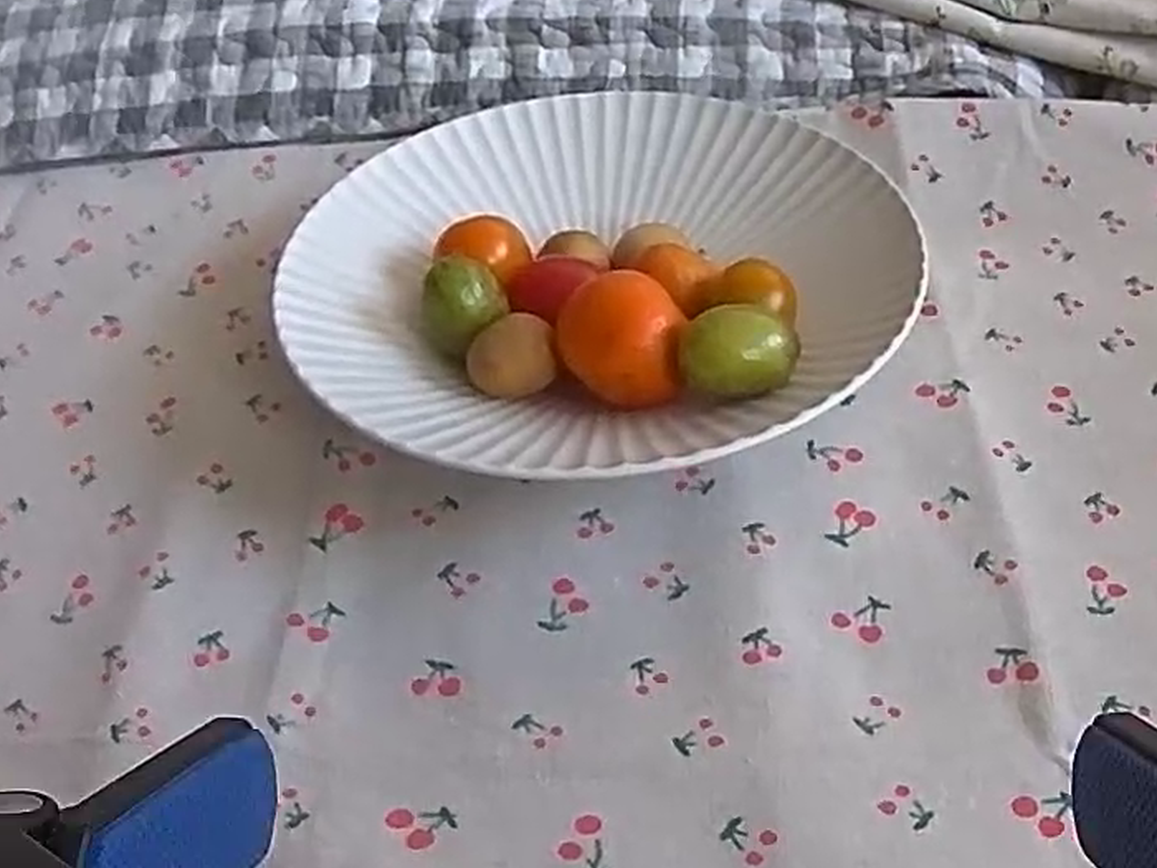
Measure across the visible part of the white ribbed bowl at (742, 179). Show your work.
Physical size ≈ 21.3 cm
Edge pixels: (274, 323), (925, 248)
Size in pixels = √((925 - 274)² + (323 - 248)²) = 655 px
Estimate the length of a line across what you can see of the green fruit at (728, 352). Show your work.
Physical size ≈ 3.5 cm
Edge pixels: (680, 352), (799, 352)
Size in pixels = 799 - 680 = 119 px
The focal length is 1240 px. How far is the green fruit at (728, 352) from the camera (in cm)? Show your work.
Distance = focal length · physical size / size in pixels = 1240 · 3.5 / 119 = 36.5 cm
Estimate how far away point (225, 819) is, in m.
0.110
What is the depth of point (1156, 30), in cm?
52.3
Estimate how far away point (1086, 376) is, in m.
0.412
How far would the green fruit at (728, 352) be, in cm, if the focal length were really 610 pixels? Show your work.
Distance = focal length · physical size / size in pixels = 610 · 3.5 / 119 = 17.9 cm
